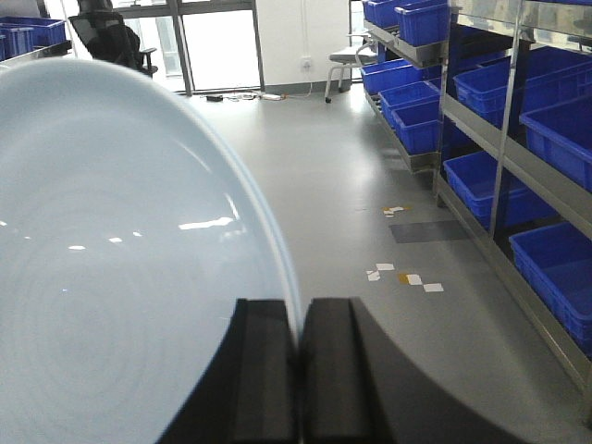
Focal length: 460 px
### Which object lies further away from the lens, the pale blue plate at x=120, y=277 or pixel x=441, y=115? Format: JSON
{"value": "pixel x=441, y=115"}

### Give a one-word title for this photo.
Storeroom

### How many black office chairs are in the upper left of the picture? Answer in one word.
One

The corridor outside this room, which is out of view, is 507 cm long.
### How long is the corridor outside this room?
The corridor outside is 507 cm long.

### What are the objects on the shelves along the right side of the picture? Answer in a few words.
Blue plastic bins

